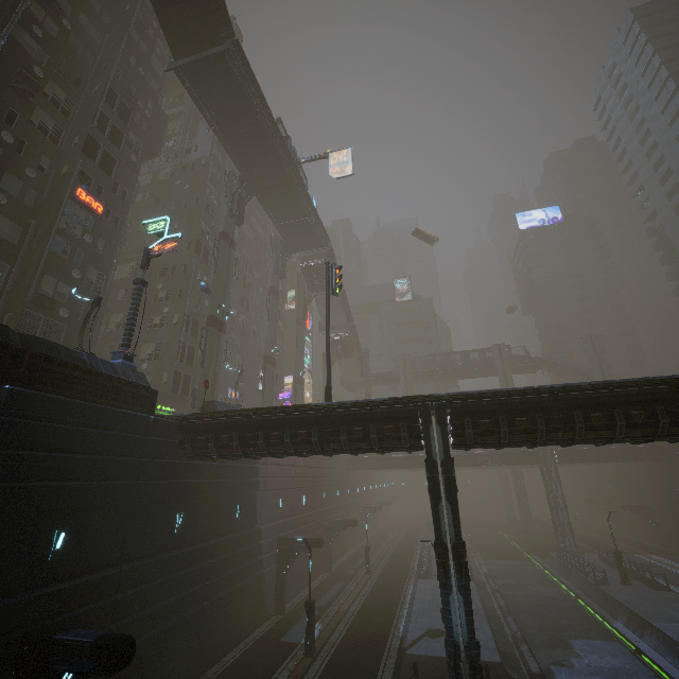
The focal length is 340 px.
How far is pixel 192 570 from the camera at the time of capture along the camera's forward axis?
17.2 metres

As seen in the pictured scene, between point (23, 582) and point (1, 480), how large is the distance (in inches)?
132

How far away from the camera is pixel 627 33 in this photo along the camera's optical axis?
59188 mm

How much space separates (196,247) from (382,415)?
102 ft

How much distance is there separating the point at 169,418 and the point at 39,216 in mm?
17431

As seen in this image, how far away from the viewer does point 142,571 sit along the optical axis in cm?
1438

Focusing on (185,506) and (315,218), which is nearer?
(185,506)

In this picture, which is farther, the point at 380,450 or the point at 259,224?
the point at 259,224

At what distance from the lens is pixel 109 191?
26.9 meters

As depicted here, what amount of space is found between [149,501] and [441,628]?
1986cm

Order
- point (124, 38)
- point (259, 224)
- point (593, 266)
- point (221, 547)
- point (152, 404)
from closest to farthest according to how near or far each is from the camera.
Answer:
point (152, 404) < point (221, 547) < point (124, 38) < point (259, 224) < point (593, 266)

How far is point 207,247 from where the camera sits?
3881 cm

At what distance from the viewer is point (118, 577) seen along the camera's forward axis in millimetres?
13289

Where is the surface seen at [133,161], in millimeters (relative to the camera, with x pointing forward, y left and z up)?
(31594, 19203, 16537)

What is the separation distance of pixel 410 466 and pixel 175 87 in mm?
62839

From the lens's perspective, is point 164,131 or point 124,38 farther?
point 164,131

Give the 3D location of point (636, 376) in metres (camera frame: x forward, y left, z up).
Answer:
(63.75, -55.68, -6.87)

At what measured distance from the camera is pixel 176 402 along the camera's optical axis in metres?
32.9

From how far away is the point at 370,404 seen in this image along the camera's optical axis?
15.5 m

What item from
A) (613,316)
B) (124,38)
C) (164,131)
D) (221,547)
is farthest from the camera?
(613,316)

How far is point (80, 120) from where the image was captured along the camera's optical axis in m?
26.3

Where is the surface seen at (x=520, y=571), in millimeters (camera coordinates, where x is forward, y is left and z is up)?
(38219, -20363, -26096)

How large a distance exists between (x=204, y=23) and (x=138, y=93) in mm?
11346
